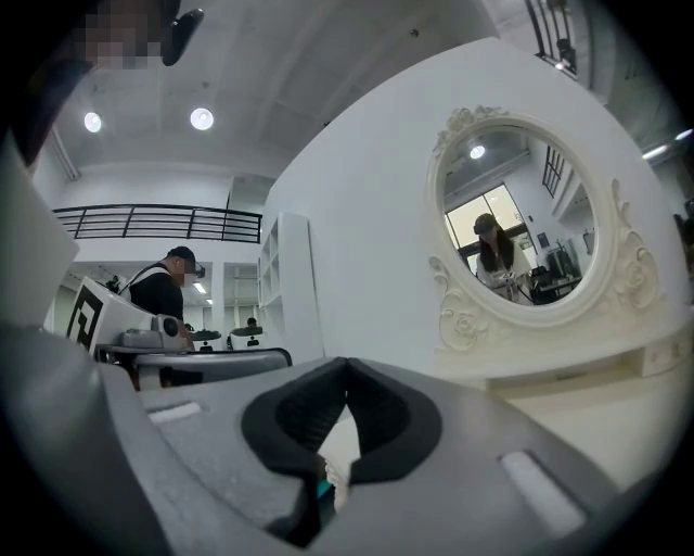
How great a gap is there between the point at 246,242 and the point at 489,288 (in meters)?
3.870

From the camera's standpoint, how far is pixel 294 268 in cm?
114.6

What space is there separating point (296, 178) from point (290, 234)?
1.022m

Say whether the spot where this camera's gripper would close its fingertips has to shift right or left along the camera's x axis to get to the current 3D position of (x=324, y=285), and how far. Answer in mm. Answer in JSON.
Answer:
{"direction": "left", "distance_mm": 150}

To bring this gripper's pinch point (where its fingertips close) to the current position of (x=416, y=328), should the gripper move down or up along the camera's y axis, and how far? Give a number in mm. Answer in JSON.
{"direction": "down", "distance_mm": 138}

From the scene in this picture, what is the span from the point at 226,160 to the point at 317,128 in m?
2.701

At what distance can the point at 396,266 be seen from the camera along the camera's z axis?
2.180 ft

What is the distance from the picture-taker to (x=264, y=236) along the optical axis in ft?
9.628

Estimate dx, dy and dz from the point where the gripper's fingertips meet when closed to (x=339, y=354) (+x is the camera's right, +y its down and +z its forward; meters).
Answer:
(-0.041, 0.411, 0.830)

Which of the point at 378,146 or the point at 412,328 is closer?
the point at 412,328

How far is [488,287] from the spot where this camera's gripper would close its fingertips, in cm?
48.0

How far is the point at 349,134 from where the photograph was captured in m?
0.952

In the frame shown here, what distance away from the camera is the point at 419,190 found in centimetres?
57.4

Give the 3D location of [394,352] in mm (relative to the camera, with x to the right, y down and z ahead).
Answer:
(197, 316, 647)

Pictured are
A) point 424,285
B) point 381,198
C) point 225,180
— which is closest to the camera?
point 424,285

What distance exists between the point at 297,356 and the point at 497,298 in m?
1.061

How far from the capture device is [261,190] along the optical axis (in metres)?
4.241

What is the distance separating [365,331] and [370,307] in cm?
12.5

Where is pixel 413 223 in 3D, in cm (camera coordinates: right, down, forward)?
(25.9, -21.6, 60.0)

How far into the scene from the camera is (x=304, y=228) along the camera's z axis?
1307 mm

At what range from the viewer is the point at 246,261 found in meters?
3.021

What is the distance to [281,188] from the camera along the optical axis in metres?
2.242

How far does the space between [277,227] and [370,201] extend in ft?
2.880

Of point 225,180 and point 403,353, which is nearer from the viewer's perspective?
point 403,353

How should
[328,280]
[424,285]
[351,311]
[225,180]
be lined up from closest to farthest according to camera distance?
[424,285] → [351,311] → [328,280] → [225,180]

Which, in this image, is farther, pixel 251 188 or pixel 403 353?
pixel 251 188

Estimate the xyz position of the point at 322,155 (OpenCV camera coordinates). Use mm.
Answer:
(-227, -1097, 1259)
